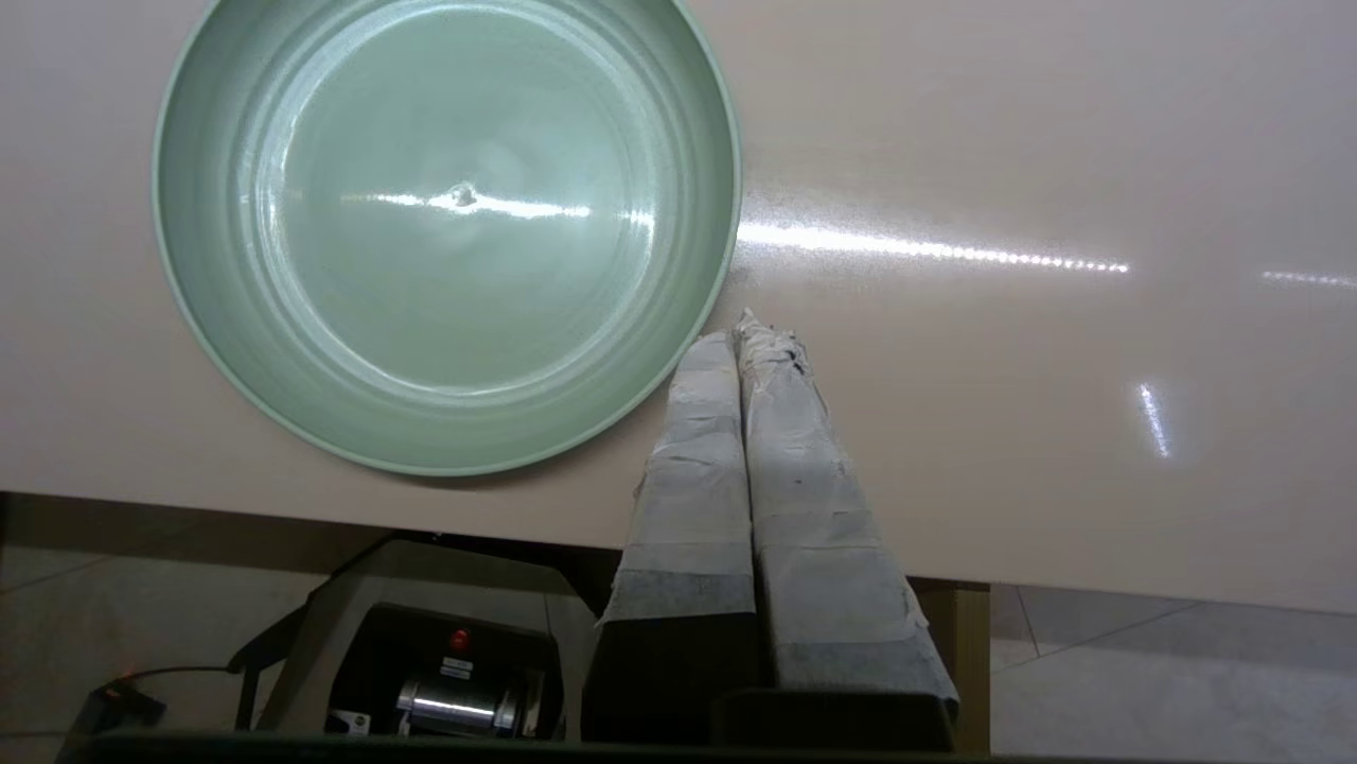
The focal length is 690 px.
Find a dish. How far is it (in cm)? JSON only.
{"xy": [447, 224], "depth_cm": 26.5}
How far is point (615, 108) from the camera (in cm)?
26.8
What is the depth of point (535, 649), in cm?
94.2
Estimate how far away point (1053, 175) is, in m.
0.269
